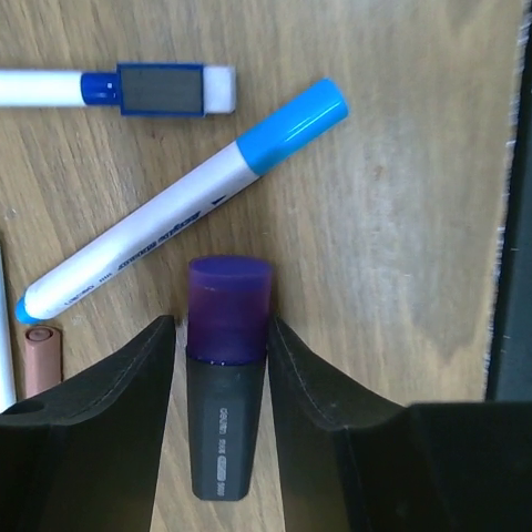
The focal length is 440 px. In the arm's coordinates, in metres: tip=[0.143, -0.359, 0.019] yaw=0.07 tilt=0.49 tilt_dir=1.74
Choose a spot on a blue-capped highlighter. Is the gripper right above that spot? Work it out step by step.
Blue-capped highlighter: pixel (304, 119)
Spot straight below the gripper: (220, 326)
Offset right in the image ≈ 0.025 m
Offset up in the image ≈ 0.067 m
Image right, in the arm's axes = (cos(yaw), sin(yaw)) = (cos(0.07), sin(0.07)) = (0.998, 0.070)
Image up, in the arm's axes = (-sin(yaw), cos(yaw)) = (-0.070, 0.998)
Move = offset right · image right + offset up · image up = 0.025 · (0.998, 0.070) + 0.067 · (-0.070, 0.998) = (0.020, 0.069) m
Target = tip + move = (0.143, -0.359) + (0.020, 0.069) = (0.163, -0.290) m
Length of the move = √(0.020² + 0.069²) = 0.072 m
Lined up (within 0.02 m)? 0.072 ≥ 0.02, so no
